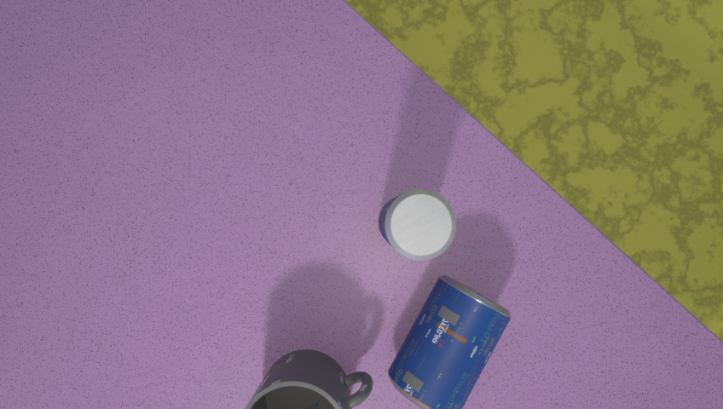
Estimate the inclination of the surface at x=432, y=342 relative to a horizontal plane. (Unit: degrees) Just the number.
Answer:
36
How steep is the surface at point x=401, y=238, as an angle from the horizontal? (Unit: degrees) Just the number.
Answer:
0
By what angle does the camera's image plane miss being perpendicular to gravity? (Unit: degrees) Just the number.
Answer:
1
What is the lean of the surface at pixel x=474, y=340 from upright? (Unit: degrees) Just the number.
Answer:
79
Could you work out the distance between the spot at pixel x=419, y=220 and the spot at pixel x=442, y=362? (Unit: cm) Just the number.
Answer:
14.0
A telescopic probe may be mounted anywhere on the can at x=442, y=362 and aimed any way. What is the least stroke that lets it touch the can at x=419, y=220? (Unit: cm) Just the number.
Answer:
3.3
